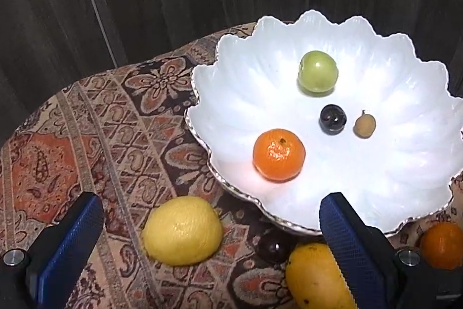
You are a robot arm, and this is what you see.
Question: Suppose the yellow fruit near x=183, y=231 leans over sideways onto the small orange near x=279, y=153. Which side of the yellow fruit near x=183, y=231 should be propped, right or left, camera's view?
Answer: Right.

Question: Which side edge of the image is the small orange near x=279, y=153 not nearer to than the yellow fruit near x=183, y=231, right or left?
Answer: Left.

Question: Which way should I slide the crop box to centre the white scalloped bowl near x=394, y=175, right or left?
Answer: Right.

